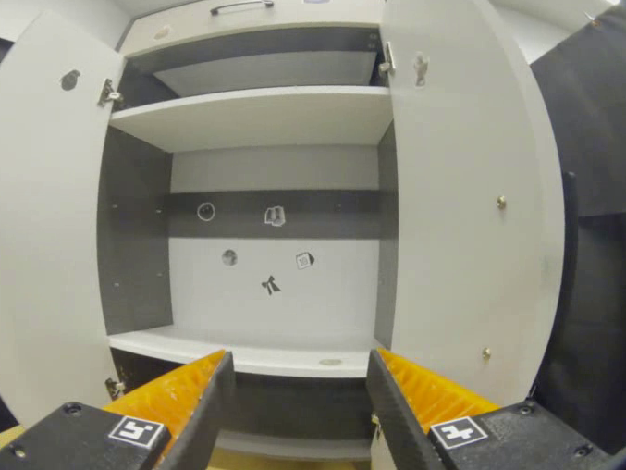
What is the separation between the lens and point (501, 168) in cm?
14.0

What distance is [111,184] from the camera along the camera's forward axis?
1.507ft

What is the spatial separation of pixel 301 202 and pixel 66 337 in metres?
0.582

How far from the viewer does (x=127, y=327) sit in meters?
0.499

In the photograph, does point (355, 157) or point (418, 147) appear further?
point (355, 157)

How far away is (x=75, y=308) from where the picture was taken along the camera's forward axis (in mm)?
367

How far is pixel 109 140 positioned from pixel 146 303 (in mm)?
407

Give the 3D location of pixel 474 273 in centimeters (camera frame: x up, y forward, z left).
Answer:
(-2.8, 17.6, -10.9)

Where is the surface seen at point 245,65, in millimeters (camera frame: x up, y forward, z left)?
(398, 505, 134)

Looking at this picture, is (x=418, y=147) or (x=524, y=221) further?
(x=418, y=147)

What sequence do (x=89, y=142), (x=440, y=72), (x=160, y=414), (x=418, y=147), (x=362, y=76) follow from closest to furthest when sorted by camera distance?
(x=160, y=414) < (x=440, y=72) < (x=418, y=147) < (x=89, y=142) < (x=362, y=76)

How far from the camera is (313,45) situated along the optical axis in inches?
17.43

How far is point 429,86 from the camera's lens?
0.763ft

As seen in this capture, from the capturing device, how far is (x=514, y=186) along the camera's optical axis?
0.423ft

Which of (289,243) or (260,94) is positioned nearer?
(260,94)

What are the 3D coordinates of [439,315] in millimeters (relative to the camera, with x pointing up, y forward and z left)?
(-77, 229, -110)

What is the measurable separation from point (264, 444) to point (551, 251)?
0.587m

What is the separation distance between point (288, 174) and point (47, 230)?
1.688ft

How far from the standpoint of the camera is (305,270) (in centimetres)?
66.8

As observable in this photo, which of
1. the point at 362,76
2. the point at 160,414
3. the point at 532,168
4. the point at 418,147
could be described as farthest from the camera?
the point at 362,76

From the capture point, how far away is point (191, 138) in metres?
0.545

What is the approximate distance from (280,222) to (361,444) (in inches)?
22.08

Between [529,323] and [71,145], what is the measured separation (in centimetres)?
61.5
